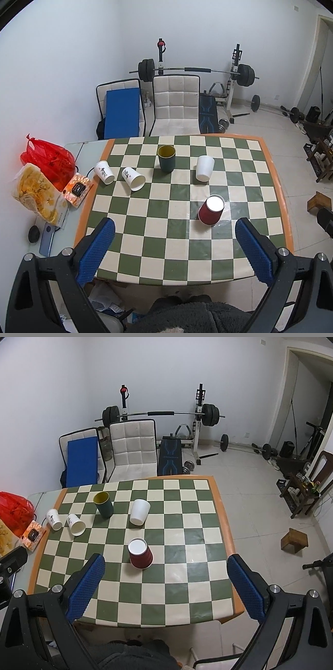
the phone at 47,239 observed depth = 499mm
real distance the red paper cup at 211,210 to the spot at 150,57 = 2238mm
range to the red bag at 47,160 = 562mm
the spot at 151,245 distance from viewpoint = 502mm
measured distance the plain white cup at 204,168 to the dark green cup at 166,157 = 157mm
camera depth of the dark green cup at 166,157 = 602mm
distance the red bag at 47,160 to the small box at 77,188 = 203mm
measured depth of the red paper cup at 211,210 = 462mm
